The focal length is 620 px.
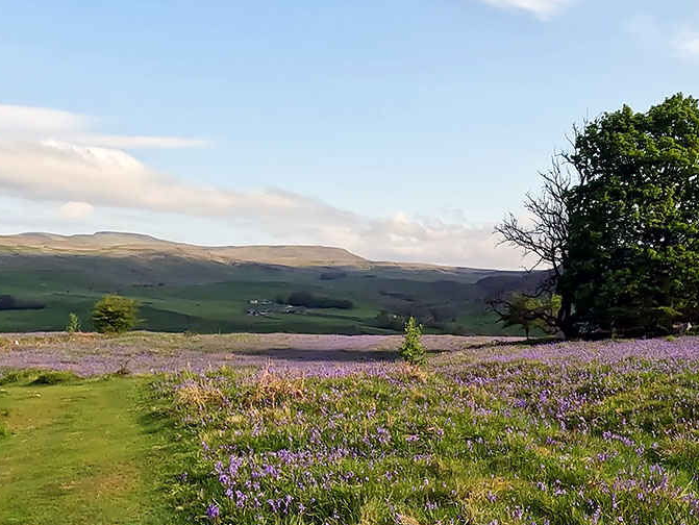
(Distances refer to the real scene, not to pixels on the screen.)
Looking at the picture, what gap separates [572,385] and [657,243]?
81.1 ft

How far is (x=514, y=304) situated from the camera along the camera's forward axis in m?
45.6

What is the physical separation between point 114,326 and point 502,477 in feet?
187

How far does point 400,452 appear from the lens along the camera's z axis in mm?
9785

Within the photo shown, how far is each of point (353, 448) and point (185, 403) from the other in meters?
5.80

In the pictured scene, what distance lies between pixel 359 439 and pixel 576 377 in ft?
25.4

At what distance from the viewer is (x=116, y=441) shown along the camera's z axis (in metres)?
12.1

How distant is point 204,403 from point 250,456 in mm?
5016

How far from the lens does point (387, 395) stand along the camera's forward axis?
14091mm

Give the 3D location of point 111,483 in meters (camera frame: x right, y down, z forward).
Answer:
(-3.63, 3.39, 9.18)

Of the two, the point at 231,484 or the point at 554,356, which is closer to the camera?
the point at 231,484

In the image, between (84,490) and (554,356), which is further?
(554,356)

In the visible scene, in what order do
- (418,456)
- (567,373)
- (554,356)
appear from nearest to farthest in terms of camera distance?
(418,456)
(567,373)
(554,356)

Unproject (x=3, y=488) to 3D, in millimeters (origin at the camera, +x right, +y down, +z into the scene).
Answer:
(-5363, 3501, 9235)

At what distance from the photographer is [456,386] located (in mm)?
15358

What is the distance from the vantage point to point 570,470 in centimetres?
818

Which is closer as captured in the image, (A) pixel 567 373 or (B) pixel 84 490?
(B) pixel 84 490

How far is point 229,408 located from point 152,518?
18.8ft

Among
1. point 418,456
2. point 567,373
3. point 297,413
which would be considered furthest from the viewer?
point 567,373

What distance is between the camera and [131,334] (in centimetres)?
5823

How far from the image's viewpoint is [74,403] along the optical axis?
17.3 metres

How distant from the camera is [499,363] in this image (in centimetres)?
2028

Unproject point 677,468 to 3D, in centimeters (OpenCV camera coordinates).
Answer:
(469, 296, 897)
